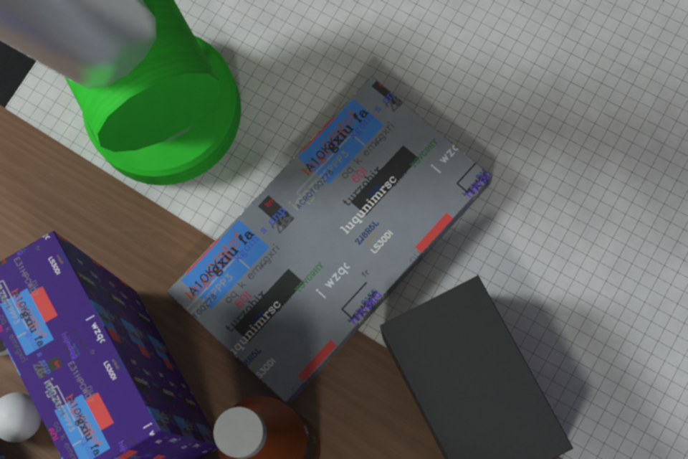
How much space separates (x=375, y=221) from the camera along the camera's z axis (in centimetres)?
89.7

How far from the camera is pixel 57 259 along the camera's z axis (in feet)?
2.315

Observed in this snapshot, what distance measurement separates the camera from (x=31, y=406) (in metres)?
0.873

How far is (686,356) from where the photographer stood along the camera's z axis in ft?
2.882

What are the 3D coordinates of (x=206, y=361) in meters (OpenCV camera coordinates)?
(-0.114, 0.109, 0.903)

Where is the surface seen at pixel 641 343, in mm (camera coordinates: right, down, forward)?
(241, 93, 883)

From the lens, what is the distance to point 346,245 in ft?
2.933

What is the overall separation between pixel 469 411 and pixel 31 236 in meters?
0.406

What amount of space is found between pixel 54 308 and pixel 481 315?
1.031 feet

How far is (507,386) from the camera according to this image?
807mm

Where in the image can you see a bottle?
(265,432)

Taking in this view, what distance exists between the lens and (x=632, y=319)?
2.915ft

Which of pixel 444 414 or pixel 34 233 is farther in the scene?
pixel 34 233

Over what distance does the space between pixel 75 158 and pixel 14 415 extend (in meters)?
0.230

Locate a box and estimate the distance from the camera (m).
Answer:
(472, 379), 0.810 m

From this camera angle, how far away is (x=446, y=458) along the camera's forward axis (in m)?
0.828

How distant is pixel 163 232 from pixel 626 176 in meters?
0.396

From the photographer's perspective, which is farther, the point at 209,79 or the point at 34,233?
the point at 34,233
